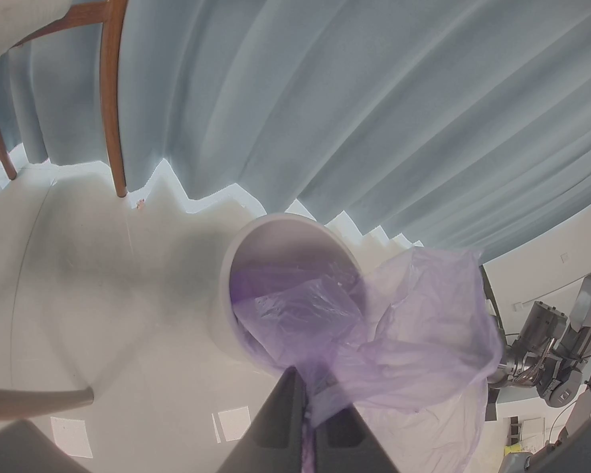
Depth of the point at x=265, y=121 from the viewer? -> Roughly 16.7 in.
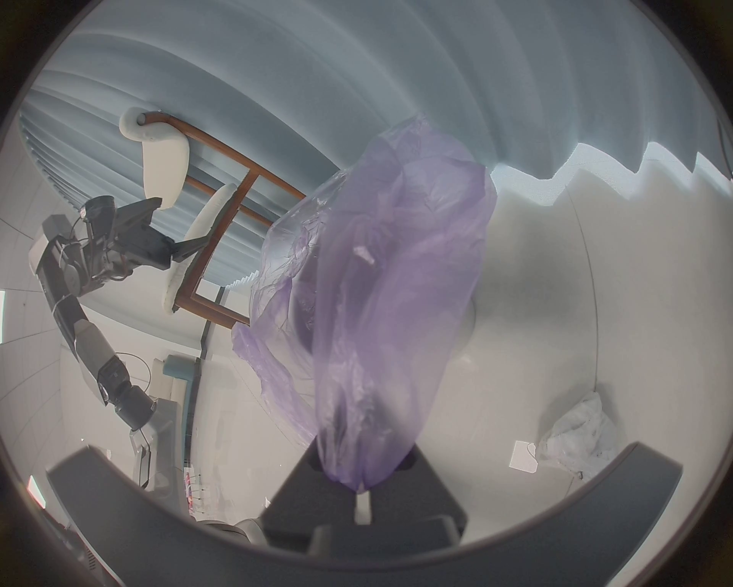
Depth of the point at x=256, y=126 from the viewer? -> Roughly 14.0 in.
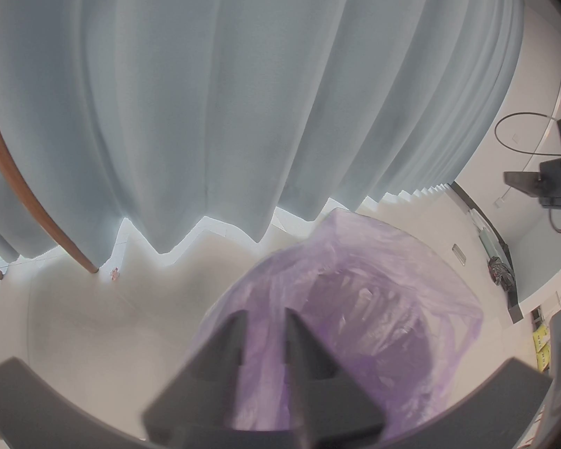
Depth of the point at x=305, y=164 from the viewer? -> Roughly 15.4 in.
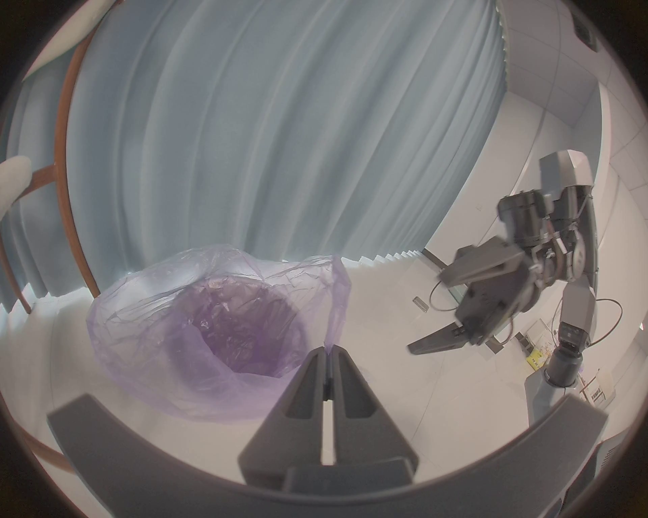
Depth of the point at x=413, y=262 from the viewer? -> Roughly 67.0 in.
